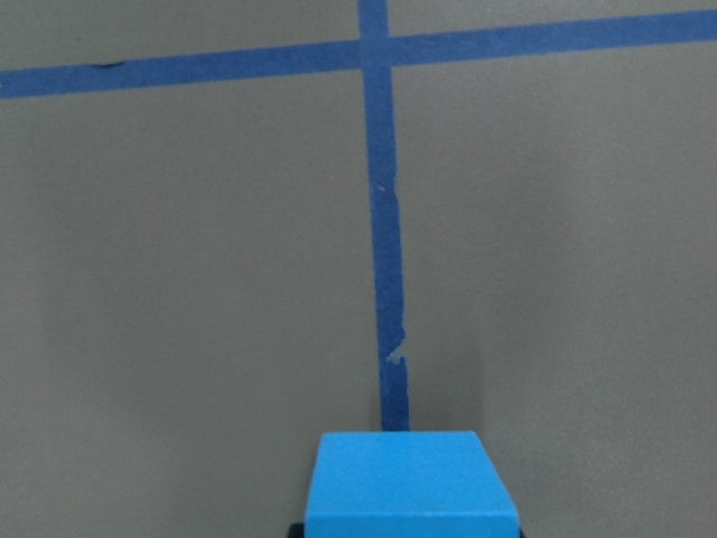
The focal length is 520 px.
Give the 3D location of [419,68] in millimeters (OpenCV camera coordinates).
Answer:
(21, -68, 177)

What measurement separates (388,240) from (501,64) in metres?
0.071

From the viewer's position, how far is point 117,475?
0.190 metres

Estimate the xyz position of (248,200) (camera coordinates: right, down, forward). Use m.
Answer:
(-0.039, -0.024, 0.182)

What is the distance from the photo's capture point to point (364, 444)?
0.152m

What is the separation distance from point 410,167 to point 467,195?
0.072 ft

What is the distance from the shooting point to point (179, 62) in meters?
0.182

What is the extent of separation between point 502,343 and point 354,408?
5.6 centimetres

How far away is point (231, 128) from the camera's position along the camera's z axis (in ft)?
0.596

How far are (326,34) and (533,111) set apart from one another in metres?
0.076

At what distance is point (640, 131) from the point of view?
0.173m

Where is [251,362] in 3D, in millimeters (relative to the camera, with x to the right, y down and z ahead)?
(-38, 34, 185)

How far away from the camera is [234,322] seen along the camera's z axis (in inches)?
7.26

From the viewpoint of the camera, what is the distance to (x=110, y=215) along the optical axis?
0.186 meters

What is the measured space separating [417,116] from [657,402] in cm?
12.8

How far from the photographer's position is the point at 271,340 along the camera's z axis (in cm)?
18.4

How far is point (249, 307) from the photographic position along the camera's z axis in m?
0.184

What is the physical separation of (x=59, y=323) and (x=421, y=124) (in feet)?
0.487
